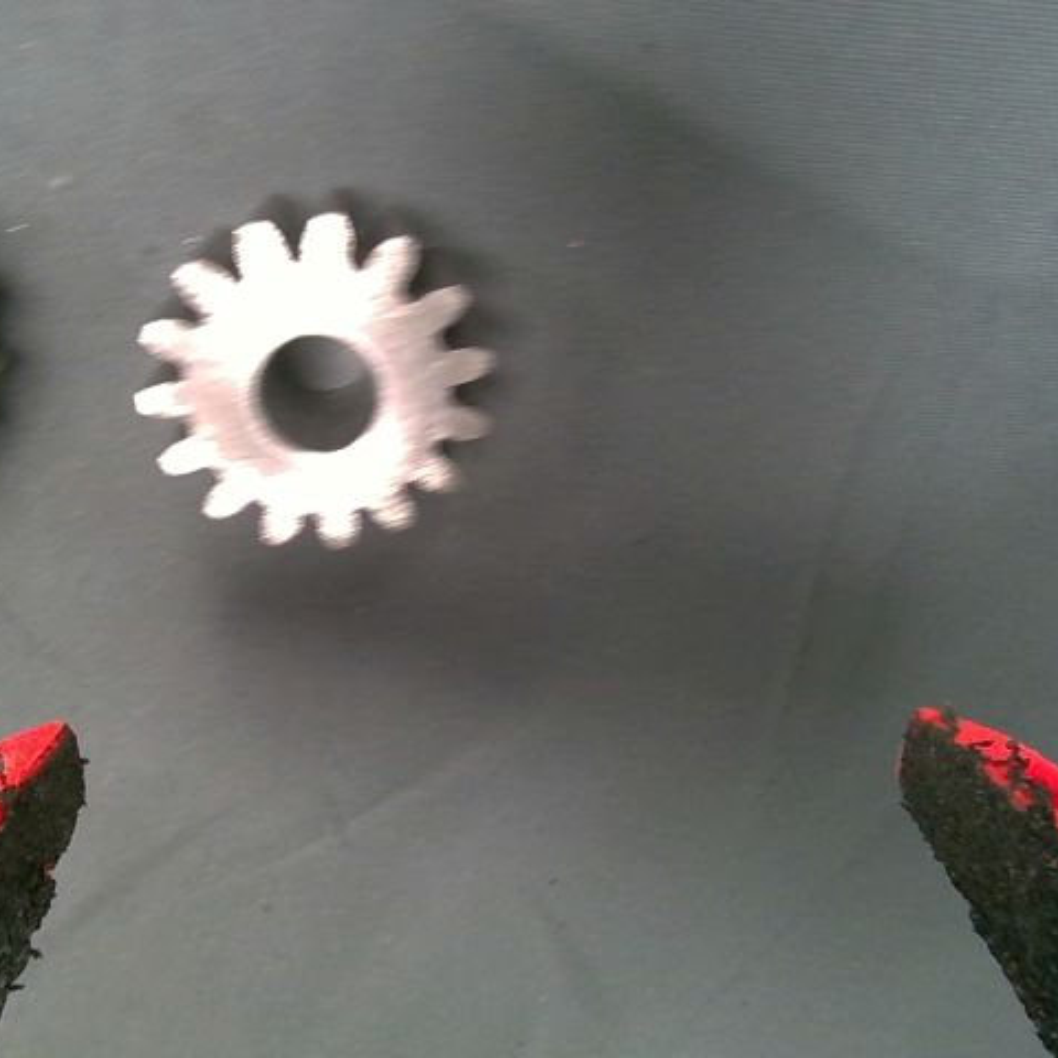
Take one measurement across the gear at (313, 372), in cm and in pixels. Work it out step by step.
Actual size ≈ 3.8 cm
Edge pixels: (309, 516), (319, 216)
Apparent size = √((319 − 309)² + (516 − 216)²) = 300 px
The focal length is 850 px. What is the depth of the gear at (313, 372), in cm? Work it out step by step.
Distance from the camera = focal length × actual size ÷ apparent size = 850 × 3.8 ÷ 300 = 10.8 cm
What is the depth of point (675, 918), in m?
0.190
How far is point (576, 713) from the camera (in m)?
0.161
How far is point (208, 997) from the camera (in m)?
0.194
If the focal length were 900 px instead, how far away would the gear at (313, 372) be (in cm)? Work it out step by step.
Distance from the camera = focal length × actual size ÷ apparent size = 900 × 3.8 ÷ 300 = 11.4 cm
